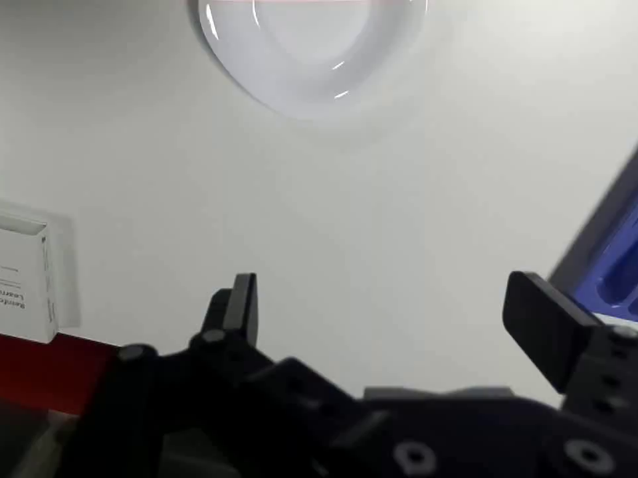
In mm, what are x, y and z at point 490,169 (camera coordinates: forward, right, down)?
(582, 212, -87)

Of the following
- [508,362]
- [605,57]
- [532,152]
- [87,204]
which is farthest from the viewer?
[508,362]

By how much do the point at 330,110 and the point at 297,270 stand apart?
10.28 inches

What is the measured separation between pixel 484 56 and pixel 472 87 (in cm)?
3.3

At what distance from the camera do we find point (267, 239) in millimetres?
658

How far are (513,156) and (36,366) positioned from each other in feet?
3.670

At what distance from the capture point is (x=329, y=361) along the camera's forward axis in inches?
31.37

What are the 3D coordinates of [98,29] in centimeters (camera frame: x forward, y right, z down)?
(50.7, -25.4, -24.1)

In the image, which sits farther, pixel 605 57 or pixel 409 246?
pixel 409 246

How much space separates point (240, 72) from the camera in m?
0.496

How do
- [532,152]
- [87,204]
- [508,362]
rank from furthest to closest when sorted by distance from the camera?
[508,362] > [87,204] > [532,152]

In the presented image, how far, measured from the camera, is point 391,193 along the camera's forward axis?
60.6cm

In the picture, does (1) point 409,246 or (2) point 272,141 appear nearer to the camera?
(2) point 272,141

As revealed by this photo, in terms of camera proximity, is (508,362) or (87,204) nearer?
(87,204)

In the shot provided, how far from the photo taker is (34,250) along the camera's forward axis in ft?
2.149

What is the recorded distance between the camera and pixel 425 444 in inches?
3.02

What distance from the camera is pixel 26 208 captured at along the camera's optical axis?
2.139 feet

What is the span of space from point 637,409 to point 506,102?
0.509 metres

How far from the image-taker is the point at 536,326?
149mm

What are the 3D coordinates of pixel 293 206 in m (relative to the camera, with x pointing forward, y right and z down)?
(0.625, -0.036, -0.045)

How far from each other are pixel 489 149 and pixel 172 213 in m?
0.430

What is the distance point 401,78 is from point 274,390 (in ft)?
1.626

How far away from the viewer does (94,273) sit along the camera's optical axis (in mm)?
716
